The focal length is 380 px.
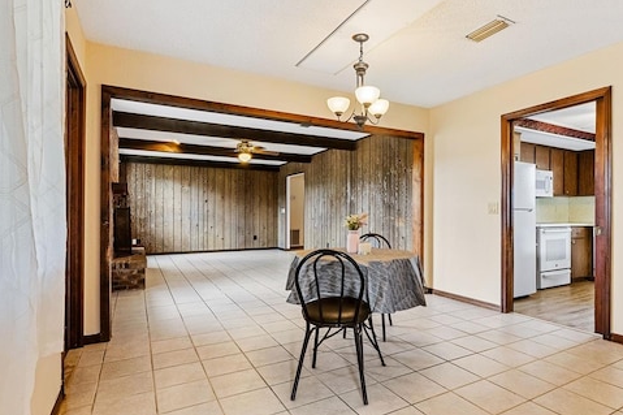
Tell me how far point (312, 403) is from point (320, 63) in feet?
9.30

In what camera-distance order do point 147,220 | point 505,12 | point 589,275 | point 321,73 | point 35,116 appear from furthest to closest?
point 147,220 → point 589,275 → point 321,73 → point 505,12 → point 35,116

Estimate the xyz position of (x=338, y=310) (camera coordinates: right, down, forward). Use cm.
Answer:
(18, 63, 230)

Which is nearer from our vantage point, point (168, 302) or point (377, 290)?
point (377, 290)

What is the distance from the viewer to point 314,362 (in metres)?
2.62

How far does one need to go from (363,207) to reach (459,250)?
7.78 feet

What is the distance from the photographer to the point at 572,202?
627 centimetres

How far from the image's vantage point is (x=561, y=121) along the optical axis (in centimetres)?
476

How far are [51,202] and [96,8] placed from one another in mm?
1864

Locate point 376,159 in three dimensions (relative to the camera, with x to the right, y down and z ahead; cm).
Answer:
(110, -79, 618)

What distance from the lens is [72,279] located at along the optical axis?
315 cm

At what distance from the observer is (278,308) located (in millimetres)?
4243

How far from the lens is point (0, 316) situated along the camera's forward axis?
1.02m

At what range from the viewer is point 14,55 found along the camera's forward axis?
1.04m

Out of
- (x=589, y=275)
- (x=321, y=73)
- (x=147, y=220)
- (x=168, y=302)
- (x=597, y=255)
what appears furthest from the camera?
(x=147, y=220)

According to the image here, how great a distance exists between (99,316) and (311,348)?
1803 millimetres

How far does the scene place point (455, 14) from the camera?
8.52 feet

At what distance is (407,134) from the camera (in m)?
4.80

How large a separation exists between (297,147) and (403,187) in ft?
10.8

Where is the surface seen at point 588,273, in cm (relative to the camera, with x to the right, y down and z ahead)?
(449, 108, 567)

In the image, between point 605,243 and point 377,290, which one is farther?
point 605,243

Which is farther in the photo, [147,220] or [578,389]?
[147,220]

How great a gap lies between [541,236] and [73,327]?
5293mm
